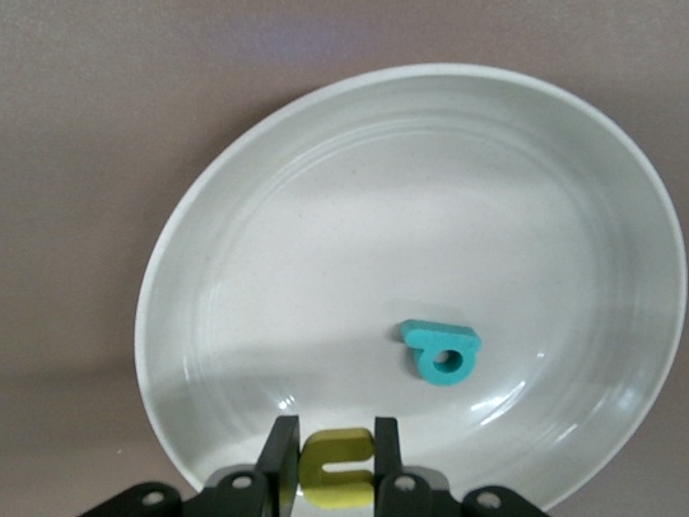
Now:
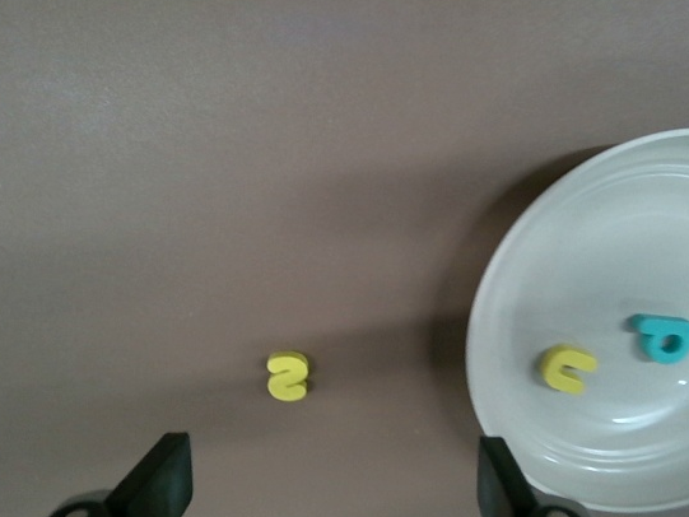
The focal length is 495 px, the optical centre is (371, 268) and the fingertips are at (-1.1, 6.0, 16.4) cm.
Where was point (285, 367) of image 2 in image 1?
out of view
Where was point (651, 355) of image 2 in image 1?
[423, 375]
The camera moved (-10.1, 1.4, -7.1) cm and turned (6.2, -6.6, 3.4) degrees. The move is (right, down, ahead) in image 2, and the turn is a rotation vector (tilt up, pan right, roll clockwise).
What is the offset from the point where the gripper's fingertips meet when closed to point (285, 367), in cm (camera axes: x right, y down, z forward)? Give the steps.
In image 1: out of view, so can't triangulate
Depth by eye ≈ 24.5 cm
Right of the camera = (x - centre x) * depth / focal length = (285 - 371) * 24.5 / 495 = -4.3 cm
Down from the camera = (y - centre y) * depth / focal length = (367 - 268) * 24.5 / 495 = 4.9 cm
From the fingertips = (right, down, depth) - fingertips = (-4.3, 4.9, 24.5) - (-1.1, 6.0, 16.4) = (-3.2, -1.1, 8.1) cm
Is that point where the fingertips would close? no
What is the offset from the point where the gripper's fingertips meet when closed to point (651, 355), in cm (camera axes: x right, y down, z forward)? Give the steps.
In image 1: (423, 375)
Lens distortion: small
Without the rotation = (423, 375) rotated by (-6.2, 6.6, -3.4) degrees = (492, 430)
Shift in x = 492 - 651 = -159 px
Pixels from centre = 492 - 371 = 121 px
Depth = (focal length * move right - pixels from centre * move ahead) / shift = (495 * (-10.1) - 121 * (-7.1)) / (-159) = (-4999.5 - (-859.1)) / (-159) = -4140.4 / (-159) = 26.0 cm
Right of the camera ≈ 14.9 cm
Down from the camera ≈ 4.7 cm
From the fingertips = (right, down, depth) - fingertips = (14.9, 4.7, 26.0) - (-1.1, 6.0, 16.4) = (16.0, -1.3, 9.6) cm
Is that point where the fingertips would close? no
